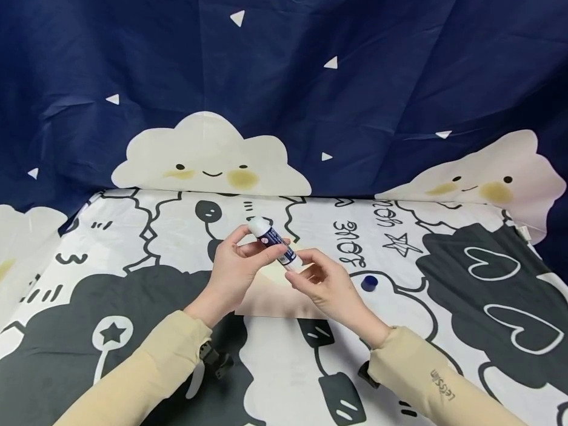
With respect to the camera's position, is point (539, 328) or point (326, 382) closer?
point (326, 382)

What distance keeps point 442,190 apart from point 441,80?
13.47 inches

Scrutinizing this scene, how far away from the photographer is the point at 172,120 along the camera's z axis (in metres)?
0.557

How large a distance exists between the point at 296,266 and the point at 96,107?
50.0 cm

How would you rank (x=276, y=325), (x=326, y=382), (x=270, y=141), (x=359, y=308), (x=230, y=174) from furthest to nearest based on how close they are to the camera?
(x=230, y=174), (x=270, y=141), (x=276, y=325), (x=326, y=382), (x=359, y=308)

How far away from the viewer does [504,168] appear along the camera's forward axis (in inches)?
27.35

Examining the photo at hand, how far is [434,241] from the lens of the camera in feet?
2.179

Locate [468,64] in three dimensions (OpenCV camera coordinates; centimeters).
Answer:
(30.1, -26.9, 48.4)

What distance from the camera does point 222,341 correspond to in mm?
465

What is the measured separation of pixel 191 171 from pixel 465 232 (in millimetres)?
667

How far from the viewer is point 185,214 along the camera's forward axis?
677mm

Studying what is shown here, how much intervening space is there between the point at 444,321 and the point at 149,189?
726 millimetres

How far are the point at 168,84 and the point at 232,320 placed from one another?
471mm

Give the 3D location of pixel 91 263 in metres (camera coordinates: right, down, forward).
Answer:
(-0.381, 0.110, 0.558)

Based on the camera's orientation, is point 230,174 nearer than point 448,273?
No

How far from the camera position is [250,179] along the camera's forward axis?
27.43 inches

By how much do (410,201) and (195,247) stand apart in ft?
1.825

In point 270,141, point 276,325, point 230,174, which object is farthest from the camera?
point 230,174

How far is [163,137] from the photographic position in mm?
588

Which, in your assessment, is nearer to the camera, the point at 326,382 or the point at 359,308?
the point at 359,308

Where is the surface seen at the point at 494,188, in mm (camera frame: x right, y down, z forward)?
(520, -67, 735)

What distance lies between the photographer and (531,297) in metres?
0.571

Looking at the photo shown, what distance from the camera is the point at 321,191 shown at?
0.711 metres
